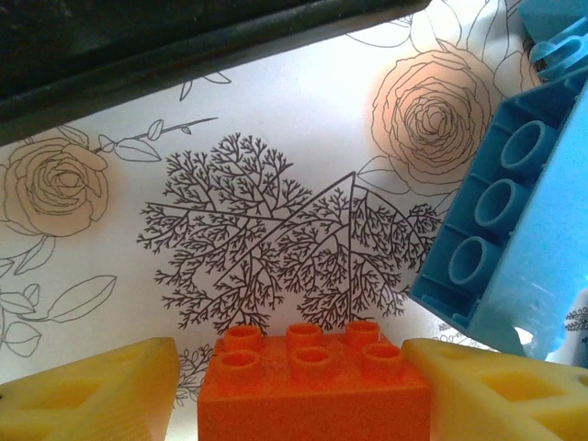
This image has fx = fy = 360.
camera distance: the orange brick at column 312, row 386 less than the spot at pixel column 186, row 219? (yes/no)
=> Yes
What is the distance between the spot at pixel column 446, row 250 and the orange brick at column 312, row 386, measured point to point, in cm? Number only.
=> 5.1
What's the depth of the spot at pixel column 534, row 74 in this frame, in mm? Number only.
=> 105
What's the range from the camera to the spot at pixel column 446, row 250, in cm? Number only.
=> 9.6
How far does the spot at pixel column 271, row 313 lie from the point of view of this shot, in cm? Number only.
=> 10.2
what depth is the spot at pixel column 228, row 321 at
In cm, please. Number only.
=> 10.1
